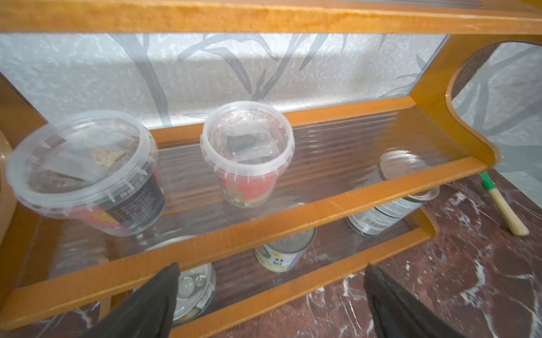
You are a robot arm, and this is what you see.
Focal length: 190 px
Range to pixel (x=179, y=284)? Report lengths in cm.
~20.0 cm
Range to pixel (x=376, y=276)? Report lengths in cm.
~8.4 cm
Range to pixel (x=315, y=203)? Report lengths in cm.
~18.3 cm
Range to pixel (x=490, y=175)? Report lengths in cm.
~47.3 cm
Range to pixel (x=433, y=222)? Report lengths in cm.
~32.5 cm
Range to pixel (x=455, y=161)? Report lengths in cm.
~24.5 cm
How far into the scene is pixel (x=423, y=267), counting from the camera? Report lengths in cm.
~32.0 cm
